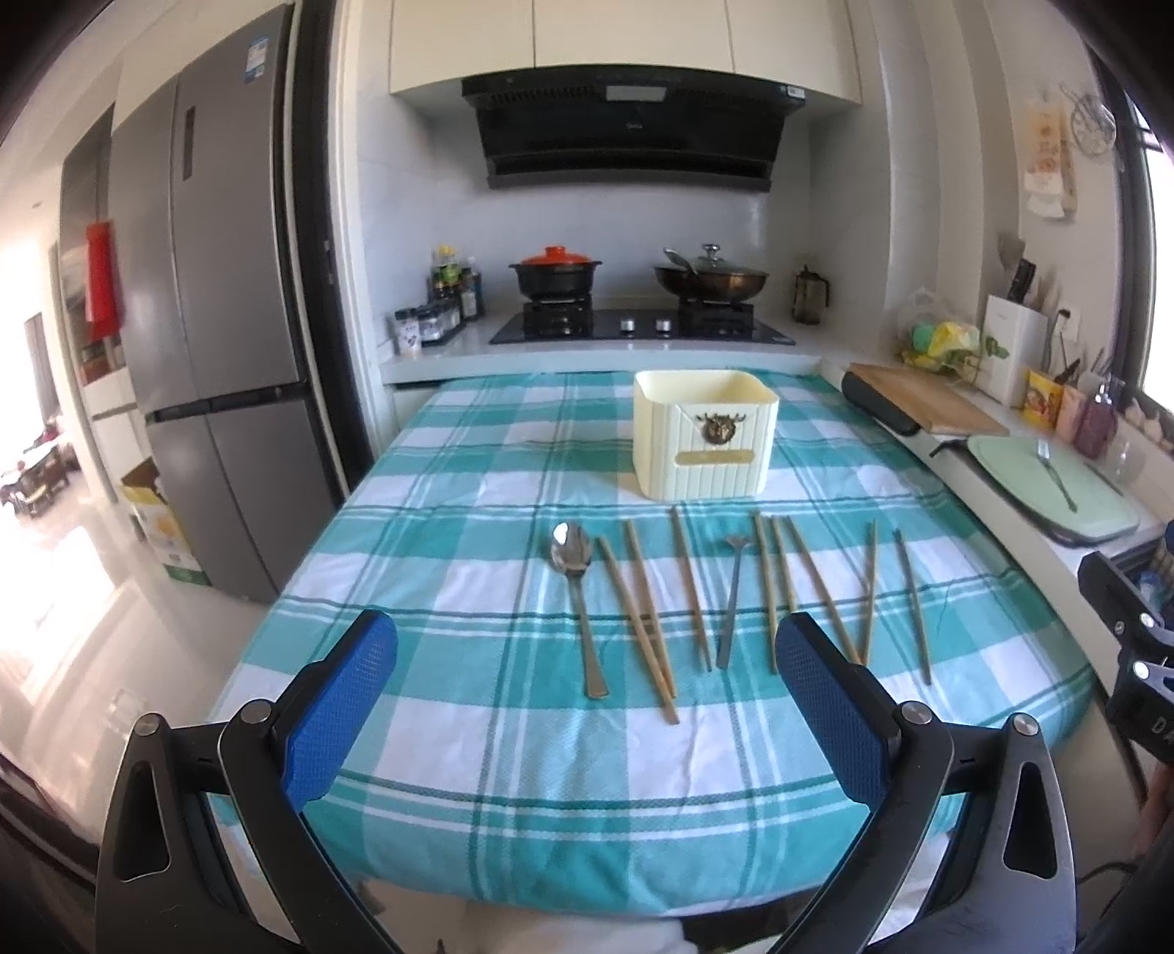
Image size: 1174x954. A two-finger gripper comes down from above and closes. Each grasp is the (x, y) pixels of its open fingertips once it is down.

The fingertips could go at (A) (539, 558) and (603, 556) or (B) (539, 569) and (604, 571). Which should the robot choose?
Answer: A

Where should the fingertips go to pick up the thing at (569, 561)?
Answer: [[543, 554], [600, 553]]

